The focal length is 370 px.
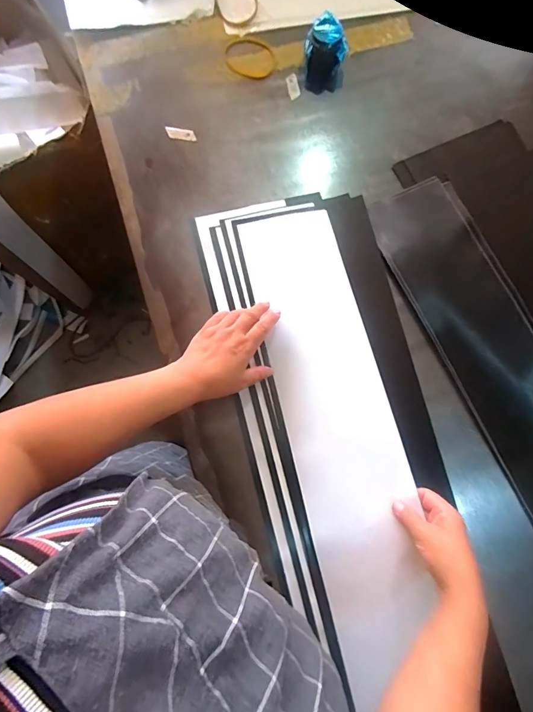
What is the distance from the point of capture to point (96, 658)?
150 mm

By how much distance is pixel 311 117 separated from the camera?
60.5cm

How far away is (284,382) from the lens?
1.711 feet

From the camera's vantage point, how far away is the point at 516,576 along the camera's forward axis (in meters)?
0.515

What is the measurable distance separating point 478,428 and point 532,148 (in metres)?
0.460

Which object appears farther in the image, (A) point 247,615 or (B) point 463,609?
(B) point 463,609

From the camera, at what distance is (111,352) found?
4.451 feet

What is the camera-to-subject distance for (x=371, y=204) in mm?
575

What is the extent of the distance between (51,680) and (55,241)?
1.170 metres

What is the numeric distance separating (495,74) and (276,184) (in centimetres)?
44.3

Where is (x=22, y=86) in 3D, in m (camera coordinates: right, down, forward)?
(-0.642, -0.710, 0.976)

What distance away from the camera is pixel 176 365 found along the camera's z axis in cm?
43.7

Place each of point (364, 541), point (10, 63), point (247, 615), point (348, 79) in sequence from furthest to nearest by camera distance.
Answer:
1. point (10, 63)
2. point (348, 79)
3. point (364, 541)
4. point (247, 615)

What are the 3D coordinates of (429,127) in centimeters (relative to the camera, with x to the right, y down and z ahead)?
(26.6, -37.3, 60.6)

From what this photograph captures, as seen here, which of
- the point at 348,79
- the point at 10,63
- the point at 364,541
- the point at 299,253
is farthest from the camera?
the point at 10,63

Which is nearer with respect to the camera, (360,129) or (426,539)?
(426,539)

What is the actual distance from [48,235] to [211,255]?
762 millimetres

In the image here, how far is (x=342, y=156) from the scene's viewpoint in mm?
592

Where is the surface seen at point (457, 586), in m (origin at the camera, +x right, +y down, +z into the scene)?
(0.195, 0.235, 0.375)

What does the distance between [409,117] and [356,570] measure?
693 mm

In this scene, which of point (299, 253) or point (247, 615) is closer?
point (247, 615)

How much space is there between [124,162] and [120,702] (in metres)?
0.639

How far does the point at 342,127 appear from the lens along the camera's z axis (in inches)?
23.85
